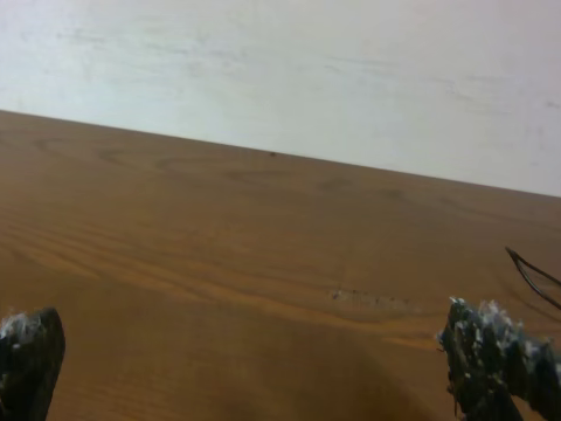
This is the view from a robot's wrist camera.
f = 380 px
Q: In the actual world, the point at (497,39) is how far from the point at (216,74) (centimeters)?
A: Around 38.1cm.
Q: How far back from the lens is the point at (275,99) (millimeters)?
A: 577mm.
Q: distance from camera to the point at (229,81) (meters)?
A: 0.571m, roughly.
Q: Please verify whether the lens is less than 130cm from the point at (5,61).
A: Yes
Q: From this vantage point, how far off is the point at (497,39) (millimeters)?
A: Roughly 513mm from the viewpoint.
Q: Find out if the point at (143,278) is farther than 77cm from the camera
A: No
